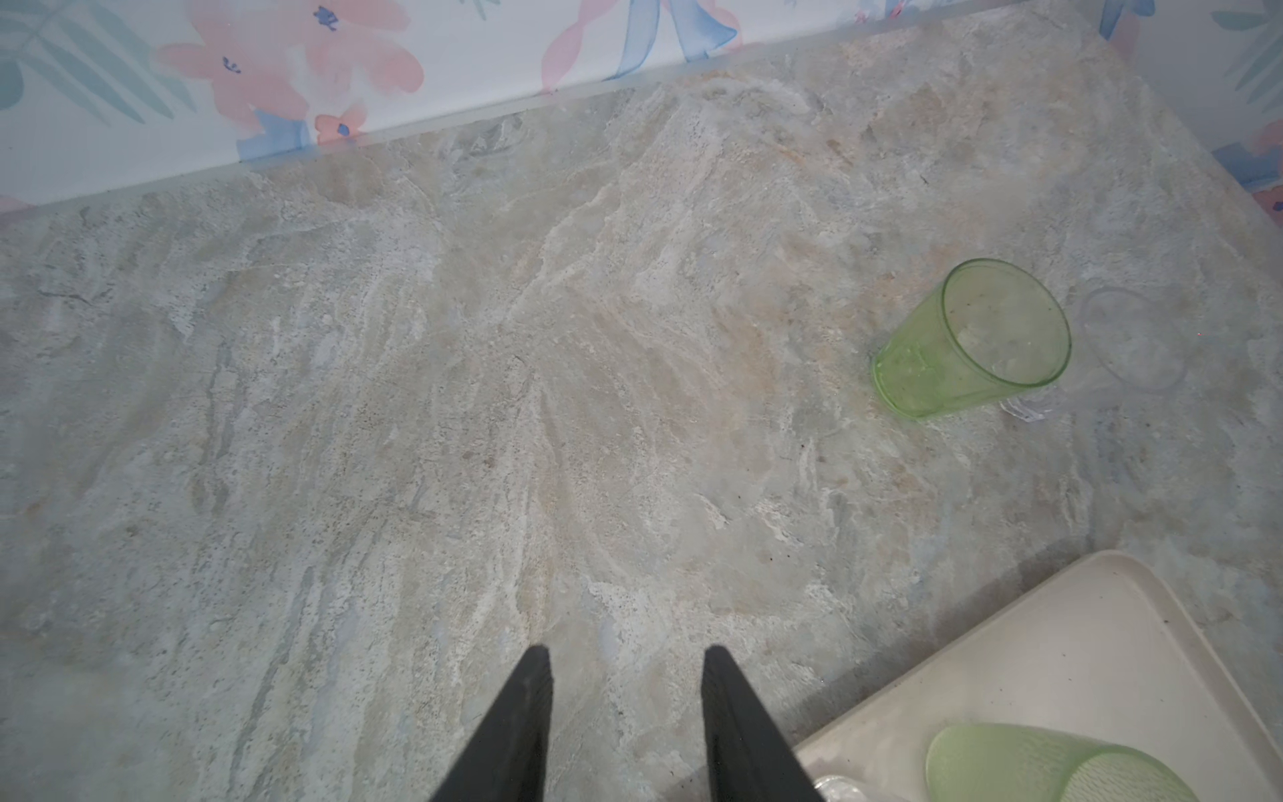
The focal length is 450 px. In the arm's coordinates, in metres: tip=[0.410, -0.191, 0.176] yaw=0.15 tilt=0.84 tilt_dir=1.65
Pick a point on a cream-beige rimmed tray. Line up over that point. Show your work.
Cream-beige rimmed tray: at (1093, 658)
Spot straight below the gripper: (603, 627)
Error right in the image ≈ 0.291 m
Error up in the image ≈ -0.019 m
Image right, in the arm's axes = (cos(yaw), sin(yaw)) = (cos(0.15), sin(0.15)) = (0.989, 0.149)
Image up, in the arm's axes = (-sin(yaw), cos(yaw)) = (-0.149, 0.989)
Move = error right * image right + error up * image up = 0.291 * (0.989, 0.149) + (-0.019) * (-0.149, 0.989) = (0.291, 0.025) m
Goal = tip + move = (0.410, -0.191) + (0.291, 0.025) = (0.701, -0.166) m
Distance to move = sqrt(0.291^2 + 0.025^2) = 0.292 m
Lined up before moving (within 0.02 m)? 0.292 >= 0.02, so no
